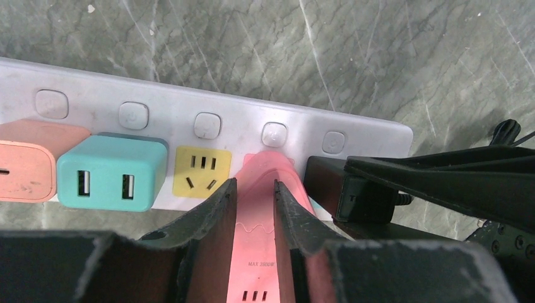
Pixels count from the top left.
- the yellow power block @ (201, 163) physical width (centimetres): 3
